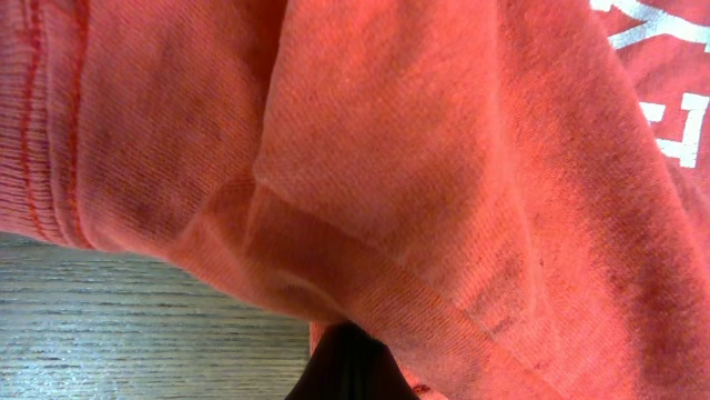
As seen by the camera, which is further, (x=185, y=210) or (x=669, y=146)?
(x=669, y=146)

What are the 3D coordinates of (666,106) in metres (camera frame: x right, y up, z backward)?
(0.083, 0.025, -0.096)

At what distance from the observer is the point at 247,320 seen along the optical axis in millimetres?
96

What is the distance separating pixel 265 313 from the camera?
9.6 cm

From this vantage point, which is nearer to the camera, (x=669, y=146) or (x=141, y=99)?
(x=141, y=99)

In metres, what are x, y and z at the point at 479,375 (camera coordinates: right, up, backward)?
(0.026, -0.037, -0.076)

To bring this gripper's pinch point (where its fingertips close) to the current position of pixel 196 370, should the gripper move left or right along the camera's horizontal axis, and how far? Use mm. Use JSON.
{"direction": "left", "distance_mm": 42}

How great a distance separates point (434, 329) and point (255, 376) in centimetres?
5.6

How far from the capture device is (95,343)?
0.305 ft

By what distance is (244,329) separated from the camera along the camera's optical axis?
3.78 inches

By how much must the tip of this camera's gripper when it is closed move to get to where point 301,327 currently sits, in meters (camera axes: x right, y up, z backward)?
(-0.014, 0.000, -0.002)

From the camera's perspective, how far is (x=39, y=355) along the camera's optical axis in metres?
0.092

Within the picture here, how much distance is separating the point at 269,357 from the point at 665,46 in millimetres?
133

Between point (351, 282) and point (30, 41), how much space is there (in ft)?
0.230

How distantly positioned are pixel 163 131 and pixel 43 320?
2.54 inches

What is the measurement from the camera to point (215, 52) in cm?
7.1

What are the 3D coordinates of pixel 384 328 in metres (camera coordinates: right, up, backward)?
(0.006, -0.025, -0.071)

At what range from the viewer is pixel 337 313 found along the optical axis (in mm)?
78

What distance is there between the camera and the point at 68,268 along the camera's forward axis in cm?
9.0

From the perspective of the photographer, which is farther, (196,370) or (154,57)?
(196,370)

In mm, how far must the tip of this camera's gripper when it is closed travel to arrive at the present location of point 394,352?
22

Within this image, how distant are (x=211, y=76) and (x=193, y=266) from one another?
39 mm

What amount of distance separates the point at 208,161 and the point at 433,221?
4.6cm

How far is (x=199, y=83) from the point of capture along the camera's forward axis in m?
0.071
